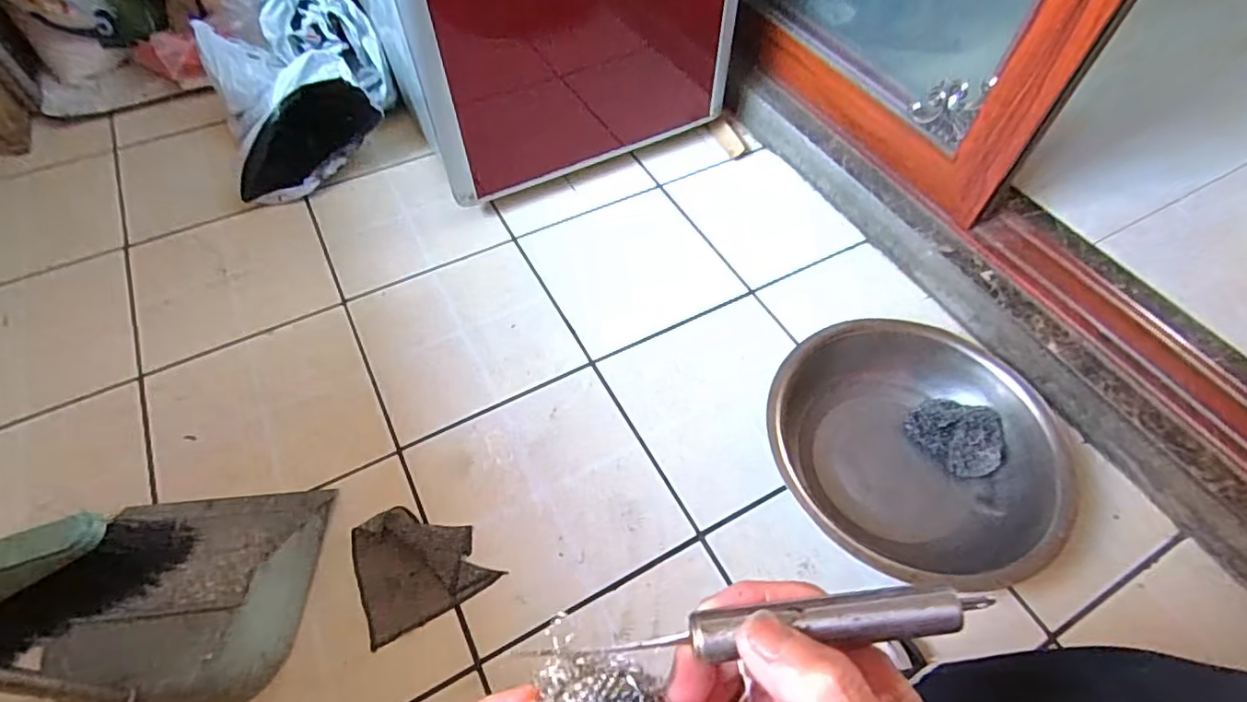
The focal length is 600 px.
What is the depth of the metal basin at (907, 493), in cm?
79.3
